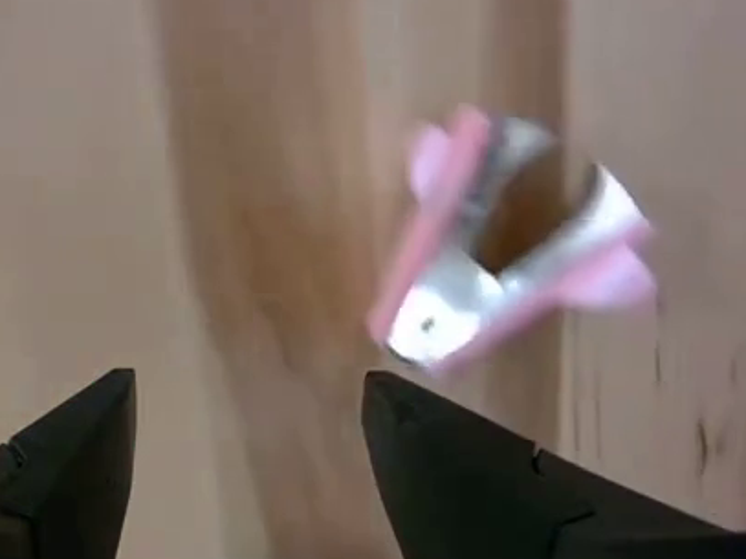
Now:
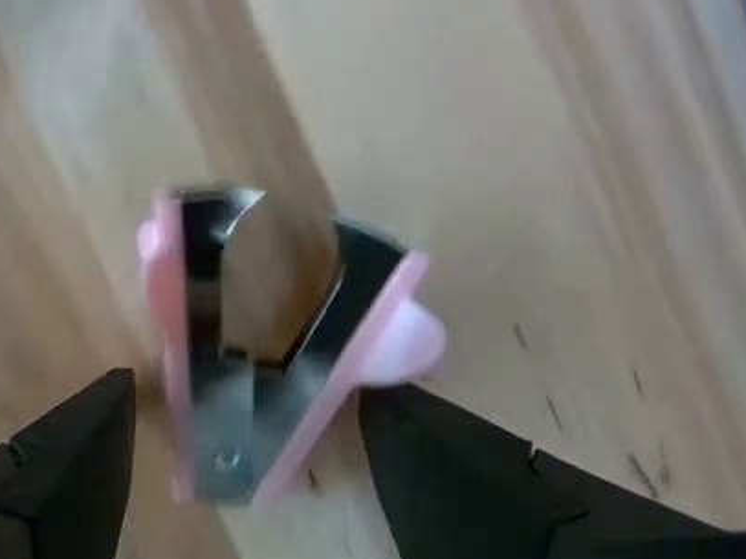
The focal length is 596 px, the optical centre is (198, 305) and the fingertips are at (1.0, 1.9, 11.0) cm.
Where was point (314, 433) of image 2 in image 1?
[512, 328]
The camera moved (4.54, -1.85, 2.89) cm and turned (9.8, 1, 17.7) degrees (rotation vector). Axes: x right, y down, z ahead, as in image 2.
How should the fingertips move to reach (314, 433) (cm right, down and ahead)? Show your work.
Same point in image 1: (512, 328)
Lens distortion: small
Corrected for the turn = (512, 328) rotated by (-9.8, -1, -17.7) degrees = (509, 333)
Disparity in x = 509 - 314 = 195 px
Pixels from centre = 509 - 198 = 311 px
Depth = (focal length · move right - pixels from centre · move ahead) / disparity = (596 · 4.54 - 311 · 2.89) / 195 = (2705.84 - 898.79) / 195 = 1807.05 / 195 = 9.3 cm
Right of the camera = (x - centre x) · depth / focal length = (314 - 198) · 9.3 / 596 = 1.8 cm
Down from the camera = (y - centre y) · depth / focal length = (433 - 305) · 9.3 / 596 = 2.0 cm
From the fingertips = (right, down, depth) - fingertips = (1.8, 2.0, 9.3) - (1.0, 1.9, 11.0) = (0.8, 0.1, -1.7) cm
Between the fingers? yes
